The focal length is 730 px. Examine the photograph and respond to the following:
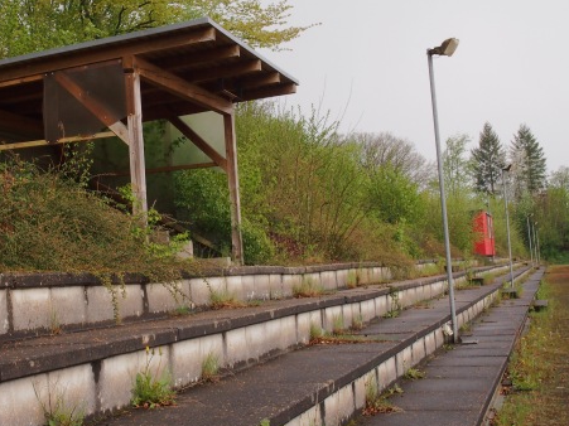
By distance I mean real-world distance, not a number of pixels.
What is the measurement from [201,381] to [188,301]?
1268mm

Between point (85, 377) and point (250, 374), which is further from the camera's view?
point (250, 374)

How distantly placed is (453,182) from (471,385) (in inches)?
1081

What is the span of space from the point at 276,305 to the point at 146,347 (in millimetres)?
2313

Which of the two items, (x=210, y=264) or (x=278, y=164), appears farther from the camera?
(x=278, y=164)

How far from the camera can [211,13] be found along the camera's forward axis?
46.7 feet

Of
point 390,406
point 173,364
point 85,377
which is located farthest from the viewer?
point 390,406

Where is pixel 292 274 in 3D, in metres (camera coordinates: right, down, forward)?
(0.07, 0.61, 7.23)

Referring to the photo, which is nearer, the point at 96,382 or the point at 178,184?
the point at 96,382

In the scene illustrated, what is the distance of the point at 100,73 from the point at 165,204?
2.63 metres

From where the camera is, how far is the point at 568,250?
7866cm

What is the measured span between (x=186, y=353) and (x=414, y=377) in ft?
8.90

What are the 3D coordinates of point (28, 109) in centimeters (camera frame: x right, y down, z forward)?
(-328, -133, 927)

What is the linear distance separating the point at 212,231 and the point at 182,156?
1.10 meters

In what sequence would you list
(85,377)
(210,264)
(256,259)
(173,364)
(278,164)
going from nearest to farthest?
(85,377)
(173,364)
(210,264)
(256,259)
(278,164)

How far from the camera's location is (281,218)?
403 inches

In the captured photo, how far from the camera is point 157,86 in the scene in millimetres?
8025

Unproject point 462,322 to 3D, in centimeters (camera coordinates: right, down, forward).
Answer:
(228, 140, 942)

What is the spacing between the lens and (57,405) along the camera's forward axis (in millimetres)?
2583

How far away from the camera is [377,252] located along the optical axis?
1190 centimetres

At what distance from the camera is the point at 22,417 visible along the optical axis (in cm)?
244

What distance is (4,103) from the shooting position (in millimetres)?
8876

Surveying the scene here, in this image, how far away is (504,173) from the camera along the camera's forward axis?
1925 centimetres
